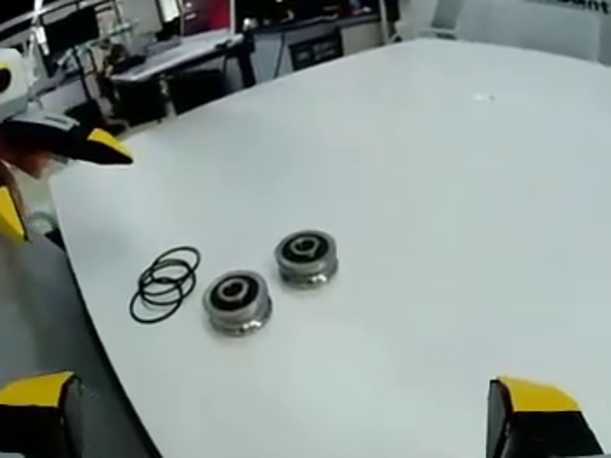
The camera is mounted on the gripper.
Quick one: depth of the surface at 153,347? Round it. ~0.21m.
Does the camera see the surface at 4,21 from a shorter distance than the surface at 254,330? Nope.
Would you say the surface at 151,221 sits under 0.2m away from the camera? Nope.
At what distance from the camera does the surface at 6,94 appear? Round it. ~0.22m.
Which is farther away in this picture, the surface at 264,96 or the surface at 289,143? The surface at 264,96.
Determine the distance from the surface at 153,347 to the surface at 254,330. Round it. ~0.07m.
